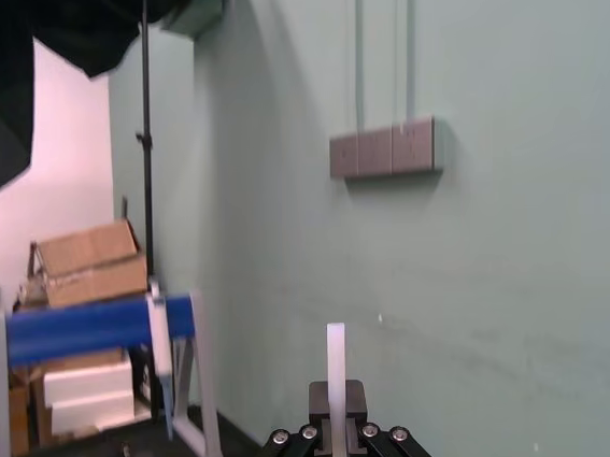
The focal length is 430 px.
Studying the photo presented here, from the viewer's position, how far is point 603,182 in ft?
1.793

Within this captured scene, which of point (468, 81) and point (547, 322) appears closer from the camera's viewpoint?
point (547, 322)

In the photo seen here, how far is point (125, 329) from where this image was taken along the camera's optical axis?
638 mm

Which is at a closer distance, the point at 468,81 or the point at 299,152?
the point at 468,81

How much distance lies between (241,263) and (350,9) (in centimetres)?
76.5

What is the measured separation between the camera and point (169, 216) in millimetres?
1783

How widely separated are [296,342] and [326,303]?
17.4 centimetres

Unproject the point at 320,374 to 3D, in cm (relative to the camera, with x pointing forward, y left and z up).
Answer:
(102.5, -3.7, -35.9)

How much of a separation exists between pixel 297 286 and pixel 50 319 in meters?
0.605

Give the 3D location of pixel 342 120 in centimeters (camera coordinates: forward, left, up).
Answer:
(93.3, -8.2, 23.4)

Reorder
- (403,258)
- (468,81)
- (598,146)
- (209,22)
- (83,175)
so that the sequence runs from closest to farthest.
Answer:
1. (598,146)
2. (468,81)
3. (403,258)
4. (209,22)
5. (83,175)

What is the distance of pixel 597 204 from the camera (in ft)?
1.812

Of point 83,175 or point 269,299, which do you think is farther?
point 83,175

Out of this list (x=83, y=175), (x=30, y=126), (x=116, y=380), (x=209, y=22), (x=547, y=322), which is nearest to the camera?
(x=547, y=322)

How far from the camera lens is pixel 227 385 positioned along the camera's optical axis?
142.5 centimetres

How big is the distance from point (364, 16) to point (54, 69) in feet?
6.873

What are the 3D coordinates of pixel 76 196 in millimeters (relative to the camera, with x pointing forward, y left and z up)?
(2393, 1284, 180)

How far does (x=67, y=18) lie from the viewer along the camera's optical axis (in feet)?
3.530

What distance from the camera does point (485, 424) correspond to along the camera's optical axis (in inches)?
26.88

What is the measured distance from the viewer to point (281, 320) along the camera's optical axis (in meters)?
1.151

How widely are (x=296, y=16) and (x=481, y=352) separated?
0.867m

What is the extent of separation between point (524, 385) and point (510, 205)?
0.276 m

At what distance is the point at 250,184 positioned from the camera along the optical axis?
1256mm
